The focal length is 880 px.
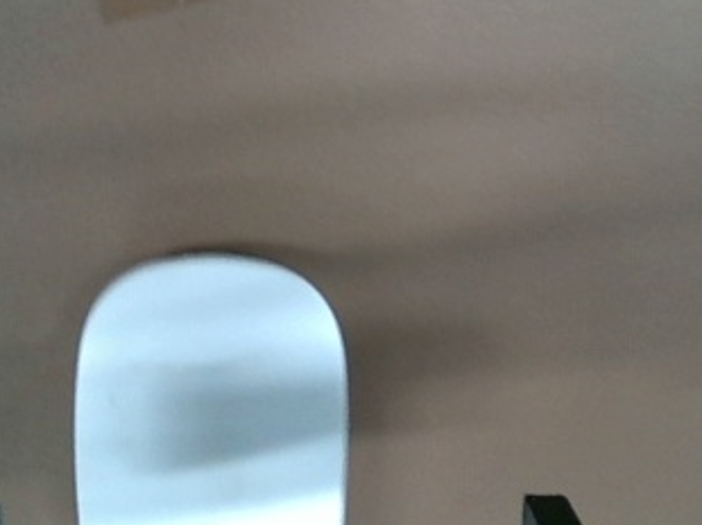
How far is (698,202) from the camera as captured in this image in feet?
0.641

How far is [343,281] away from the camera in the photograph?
197 millimetres

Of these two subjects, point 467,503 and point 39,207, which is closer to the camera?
point 39,207

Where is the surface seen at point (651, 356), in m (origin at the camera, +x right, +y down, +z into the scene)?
(0.070, 0.022, 0.211)

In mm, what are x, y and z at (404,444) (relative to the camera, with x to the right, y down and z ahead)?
(13, 43, 216)

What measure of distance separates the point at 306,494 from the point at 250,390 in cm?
2.8

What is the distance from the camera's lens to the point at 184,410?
0.192 meters

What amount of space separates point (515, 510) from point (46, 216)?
13.4cm

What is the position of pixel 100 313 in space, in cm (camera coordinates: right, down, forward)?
(-5.3, 1.1, 18.6)

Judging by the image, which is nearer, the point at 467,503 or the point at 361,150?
the point at 361,150

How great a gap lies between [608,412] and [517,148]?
0.072 metres

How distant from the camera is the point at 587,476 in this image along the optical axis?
0.224m

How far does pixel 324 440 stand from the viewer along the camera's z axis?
19.6 cm

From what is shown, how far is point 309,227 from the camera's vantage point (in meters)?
0.191

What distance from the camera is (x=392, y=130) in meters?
0.183

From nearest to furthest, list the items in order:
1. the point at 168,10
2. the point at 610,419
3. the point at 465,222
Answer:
the point at 168,10
the point at 465,222
the point at 610,419

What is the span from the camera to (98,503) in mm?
194

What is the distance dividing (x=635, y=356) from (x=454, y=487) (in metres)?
0.054

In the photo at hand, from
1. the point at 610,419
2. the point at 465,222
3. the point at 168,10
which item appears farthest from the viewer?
the point at 610,419

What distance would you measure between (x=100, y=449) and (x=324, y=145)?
0.266 feet

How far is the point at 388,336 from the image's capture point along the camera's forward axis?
0.667ft

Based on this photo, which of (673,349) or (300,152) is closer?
(300,152)

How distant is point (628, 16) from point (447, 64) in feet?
0.125
